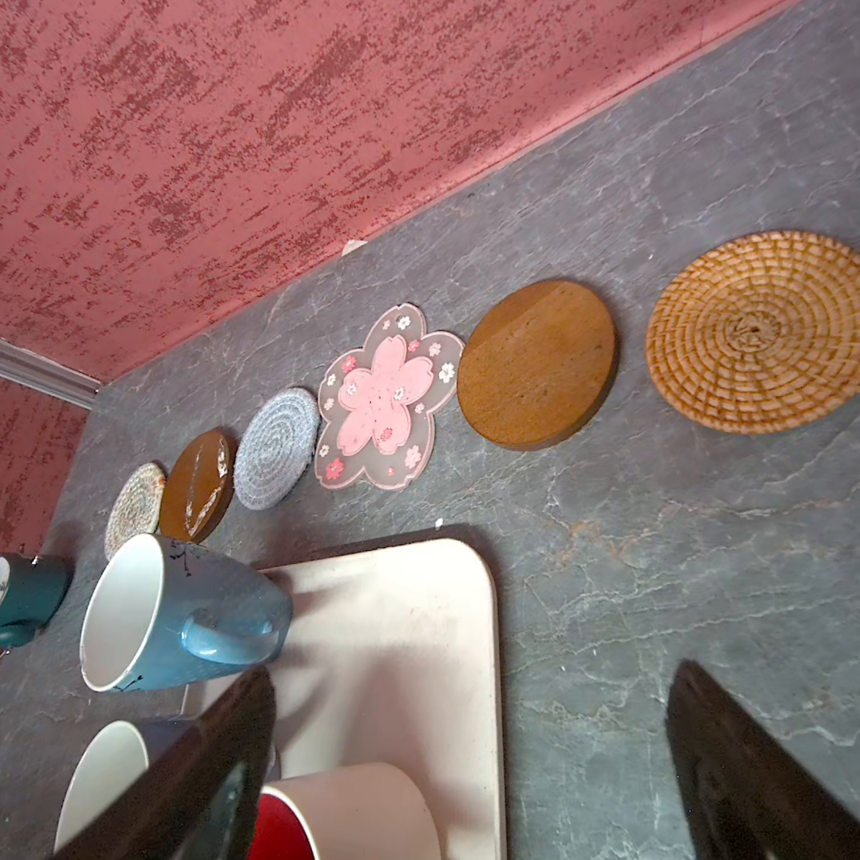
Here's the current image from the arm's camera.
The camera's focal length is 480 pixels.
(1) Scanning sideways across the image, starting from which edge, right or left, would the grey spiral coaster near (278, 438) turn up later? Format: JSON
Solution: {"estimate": "right"}
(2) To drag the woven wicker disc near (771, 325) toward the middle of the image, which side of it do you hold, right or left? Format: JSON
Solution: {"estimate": "left"}
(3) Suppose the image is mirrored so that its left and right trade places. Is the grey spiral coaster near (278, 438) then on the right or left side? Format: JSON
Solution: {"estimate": "right"}
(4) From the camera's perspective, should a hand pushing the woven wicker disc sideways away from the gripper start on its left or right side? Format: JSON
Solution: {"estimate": "left"}
